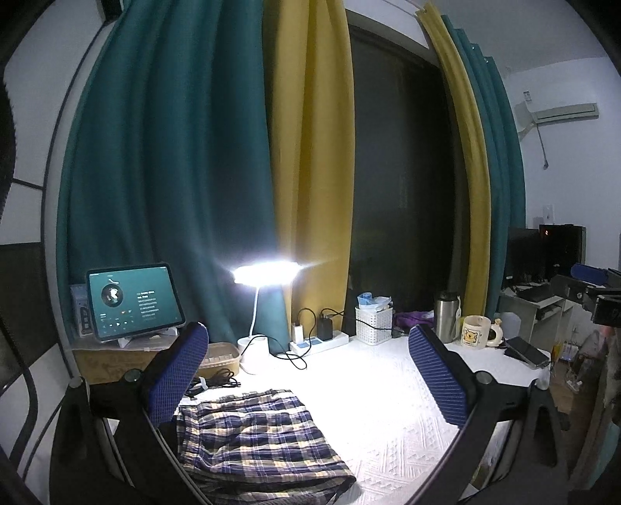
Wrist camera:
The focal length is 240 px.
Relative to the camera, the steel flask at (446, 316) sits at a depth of 624 mm.
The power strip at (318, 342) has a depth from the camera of 709 mm.
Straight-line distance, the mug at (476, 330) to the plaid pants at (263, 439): 626 mm.
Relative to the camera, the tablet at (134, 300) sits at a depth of 471 mm.
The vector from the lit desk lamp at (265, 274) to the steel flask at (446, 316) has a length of 547 mm.
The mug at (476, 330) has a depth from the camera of 551 mm.
